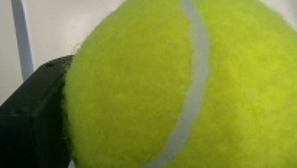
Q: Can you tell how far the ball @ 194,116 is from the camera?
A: It's 6.1 cm away.
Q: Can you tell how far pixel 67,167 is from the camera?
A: It's 9.1 cm away.
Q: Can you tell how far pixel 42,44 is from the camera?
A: It's 24.5 cm away.
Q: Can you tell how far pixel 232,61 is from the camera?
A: It's 6.3 cm away.
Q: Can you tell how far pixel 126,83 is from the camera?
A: It's 6.7 cm away.
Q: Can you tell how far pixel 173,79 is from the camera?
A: It's 6.3 cm away.
